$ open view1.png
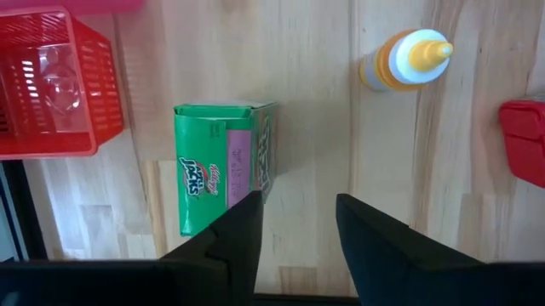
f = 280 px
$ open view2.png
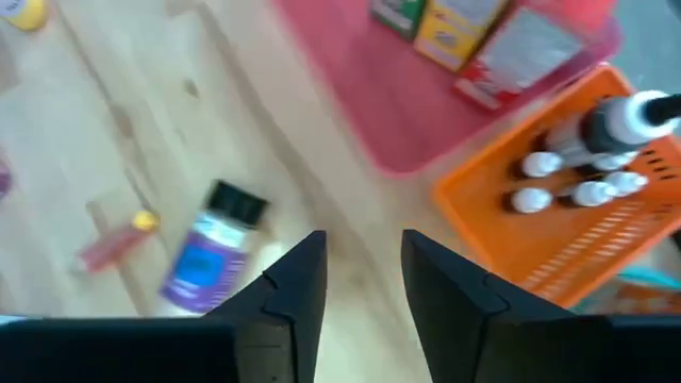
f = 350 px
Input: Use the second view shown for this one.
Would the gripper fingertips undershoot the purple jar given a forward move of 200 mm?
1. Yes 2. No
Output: 2.
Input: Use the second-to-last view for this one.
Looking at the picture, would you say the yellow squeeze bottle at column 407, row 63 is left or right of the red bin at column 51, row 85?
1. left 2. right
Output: 2.
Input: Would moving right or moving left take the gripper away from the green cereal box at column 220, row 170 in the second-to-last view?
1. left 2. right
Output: 2.
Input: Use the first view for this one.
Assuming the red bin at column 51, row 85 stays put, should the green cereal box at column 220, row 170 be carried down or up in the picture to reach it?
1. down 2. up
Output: 2.
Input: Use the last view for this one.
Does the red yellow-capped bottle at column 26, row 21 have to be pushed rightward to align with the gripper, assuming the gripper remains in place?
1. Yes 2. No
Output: 1.
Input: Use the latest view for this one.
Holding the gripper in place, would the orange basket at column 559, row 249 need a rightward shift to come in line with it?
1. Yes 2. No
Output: 2.
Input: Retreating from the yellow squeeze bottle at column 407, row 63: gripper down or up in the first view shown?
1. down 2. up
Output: 1.
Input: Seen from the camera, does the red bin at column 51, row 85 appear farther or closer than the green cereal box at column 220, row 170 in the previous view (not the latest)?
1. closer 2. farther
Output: 2.
